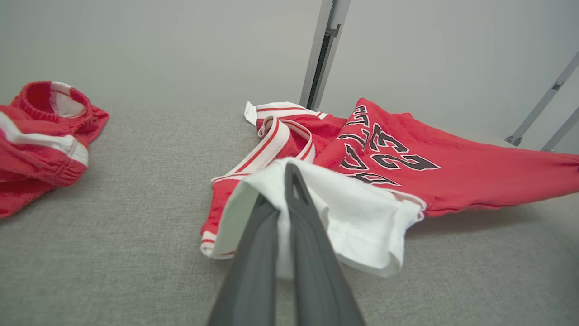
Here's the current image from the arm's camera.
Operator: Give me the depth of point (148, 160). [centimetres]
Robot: The depth is 22.7 centimeters.
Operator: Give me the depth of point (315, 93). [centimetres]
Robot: The depth is 75.9 centimeters.
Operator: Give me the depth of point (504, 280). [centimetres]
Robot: The depth is 18.5 centimeters.
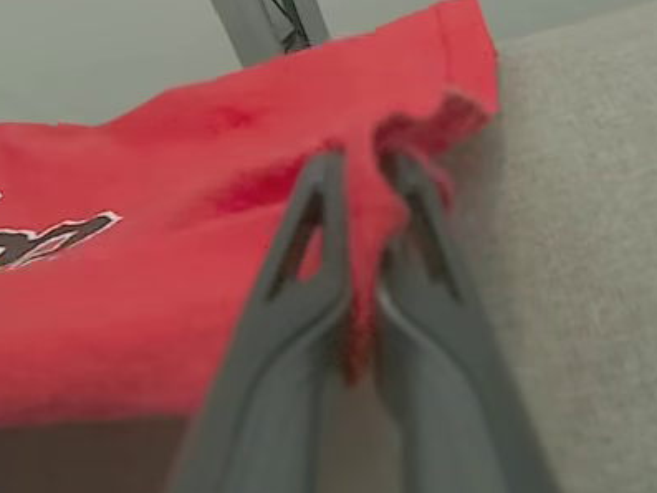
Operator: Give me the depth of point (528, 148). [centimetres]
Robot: The depth is 25.6 centimeters.
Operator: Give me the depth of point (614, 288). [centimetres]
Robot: The depth is 19.8 centimeters.
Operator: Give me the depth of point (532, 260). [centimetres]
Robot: The depth is 21.5 centimeters.
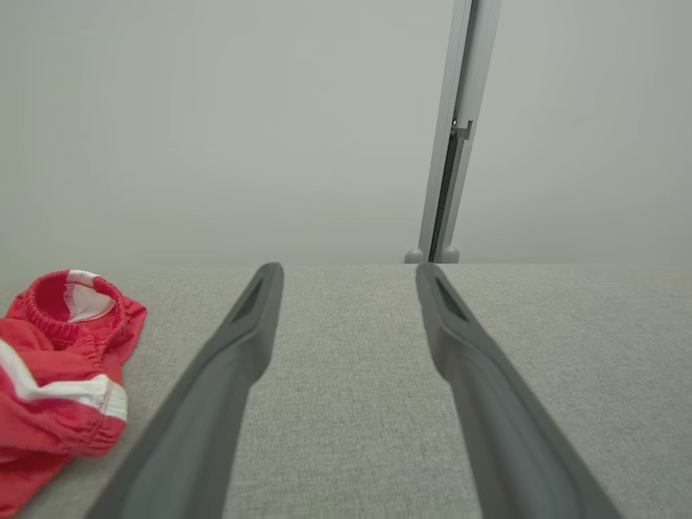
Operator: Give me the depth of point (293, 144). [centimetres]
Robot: The depth is 62.2 centimeters.
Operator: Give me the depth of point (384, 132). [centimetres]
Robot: The depth is 62.7 centimeters.
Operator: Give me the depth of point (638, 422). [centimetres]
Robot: The depth is 22.1 centimeters.
